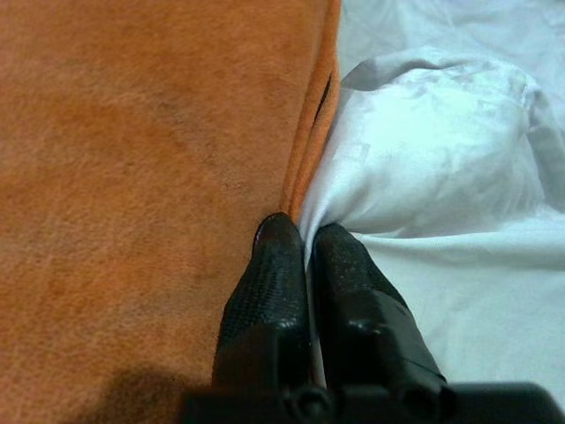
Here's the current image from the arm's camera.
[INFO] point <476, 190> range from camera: 12 cm
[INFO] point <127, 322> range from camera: 7 cm
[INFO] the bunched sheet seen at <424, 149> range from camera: 11 cm
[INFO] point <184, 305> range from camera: 8 cm
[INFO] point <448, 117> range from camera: 12 cm
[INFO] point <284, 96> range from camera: 10 cm
